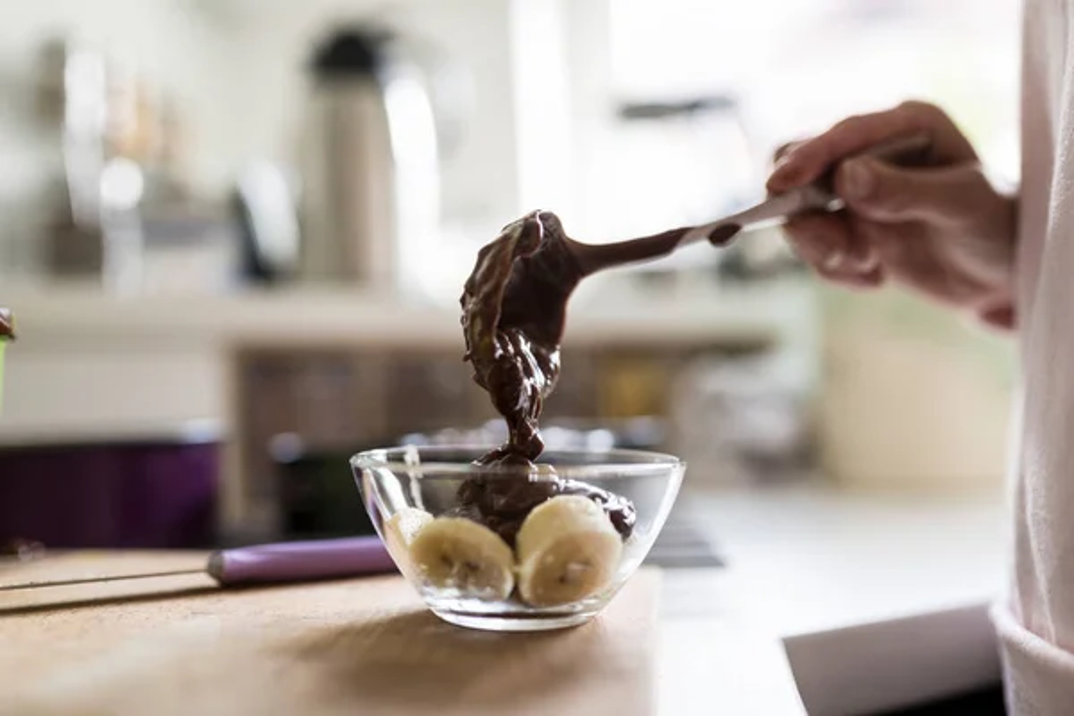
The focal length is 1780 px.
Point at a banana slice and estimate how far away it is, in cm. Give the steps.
Location: (566, 552)
Opposite edges: (532, 605), (596, 505)
Apparent size = sqrt((596 - 532)**2 + (605 - 505)**2) = 119 px
Physical size ~ 4.4 cm
Distance from the camera = focal length * physical size / apparent size = 1780 * 4.4 / 119 = 65.8 cm
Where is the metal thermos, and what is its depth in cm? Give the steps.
Location: (369, 165)
Opposite edges: (369, 29), (369, 289)
Apparent size = 289 - 29 = 260 px
Physical size ~ 24.4 cm
Distance from the camera = focal length * physical size / apparent size = 1780 * 24.4 / 260 = 167.0 cm
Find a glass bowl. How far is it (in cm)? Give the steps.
Location: (516, 528)
Opposite edges: (373, 521), (659, 532)
Apparent size = sqrt((659 - 373)**2 + (532 - 521)**2) = 286 px
Physical size ~ 10.7 cm
Distance from the camera = focal length * physical size / apparent size = 1780 * 10.7 / 286 = 66.6 cm
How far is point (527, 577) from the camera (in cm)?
65.9
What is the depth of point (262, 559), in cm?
76.5
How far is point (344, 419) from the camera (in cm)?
157.4
